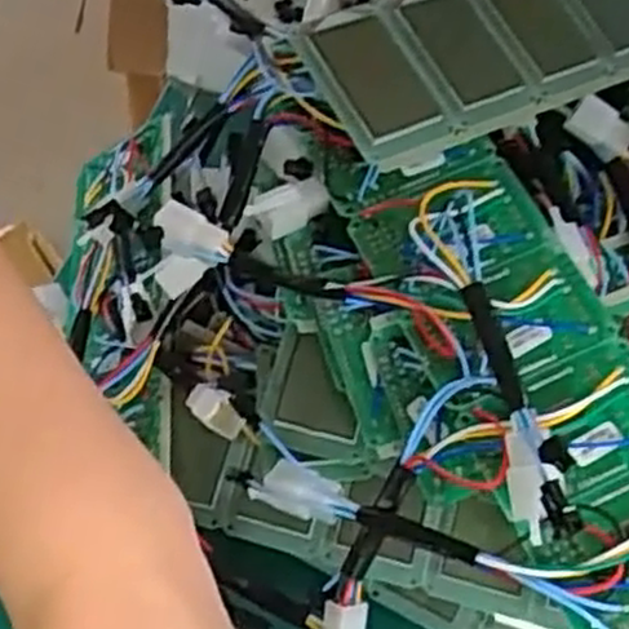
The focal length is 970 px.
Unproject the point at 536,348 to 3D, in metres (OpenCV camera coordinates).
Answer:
(0.088, 0.013, 0.380)

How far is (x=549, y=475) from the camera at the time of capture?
32.4 centimetres

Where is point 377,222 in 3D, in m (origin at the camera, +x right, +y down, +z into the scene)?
(0.027, -0.040, 0.416)

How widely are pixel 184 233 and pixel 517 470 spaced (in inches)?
6.68

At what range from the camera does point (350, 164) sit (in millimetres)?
424

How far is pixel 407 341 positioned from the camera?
39.4 centimetres

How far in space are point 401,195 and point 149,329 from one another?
13.9 cm

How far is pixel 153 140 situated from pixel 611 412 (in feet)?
1.11

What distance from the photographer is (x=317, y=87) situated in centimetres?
42.8

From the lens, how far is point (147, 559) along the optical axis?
0.771 ft

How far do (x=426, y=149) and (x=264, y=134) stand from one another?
0.262 feet

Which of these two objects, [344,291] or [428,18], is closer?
[344,291]

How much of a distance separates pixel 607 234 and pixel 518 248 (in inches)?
2.68

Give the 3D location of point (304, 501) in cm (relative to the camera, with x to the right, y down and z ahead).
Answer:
(-0.4, 7.3, 37.9)

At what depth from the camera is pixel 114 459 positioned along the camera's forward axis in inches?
9.93

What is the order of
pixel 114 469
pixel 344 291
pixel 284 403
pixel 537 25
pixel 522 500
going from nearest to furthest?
pixel 114 469, pixel 522 500, pixel 344 291, pixel 284 403, pixel 537 25

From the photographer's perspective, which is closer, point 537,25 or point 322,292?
point 322,292

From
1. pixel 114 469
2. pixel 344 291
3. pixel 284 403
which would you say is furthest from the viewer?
pixel 284 403

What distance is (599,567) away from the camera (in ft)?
1.09

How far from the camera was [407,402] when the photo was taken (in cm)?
39.5

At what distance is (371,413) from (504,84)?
0.540 ft

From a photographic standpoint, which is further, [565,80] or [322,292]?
[565,80]

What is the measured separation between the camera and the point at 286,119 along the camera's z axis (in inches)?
17.34
